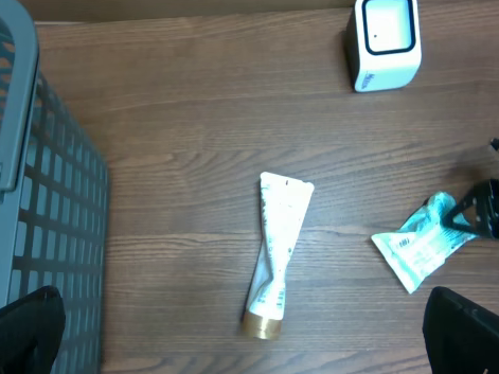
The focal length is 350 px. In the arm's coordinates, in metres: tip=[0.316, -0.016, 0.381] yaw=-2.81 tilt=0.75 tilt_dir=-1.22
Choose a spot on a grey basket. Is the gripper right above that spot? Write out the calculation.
Grey basket: pixel (18, 56)
Where the gripper would land: (241, 292)
Offset right in the image ≈ -0.167 m
Offset up in the image ≈ 0.167 m
Image right, in the arm's axes = (cos(yaw), sin(yaw)) = (cos(-2.81), sin(-2.81)) = (-0.946, -0.326)
Image up, in the arm's axes = (-sin(yaw), cos(yaw)) = (0.326, -0.946)
Move = offset right × image right + offset up × image up = -0.167 × (-0.946, -0.326) + 0.167 × (0.326, -0.946) = (0.212, -0.104) m
New position = tip + move = (0.316, -0.016) + (0.212, -0.104) = (0.528, -0.120) m
Distance to move = √(0.212² + (-0.104)²) = 0.236 m
Lined up (within 0.02 m)? 0.236 ≥ 0.02, so no
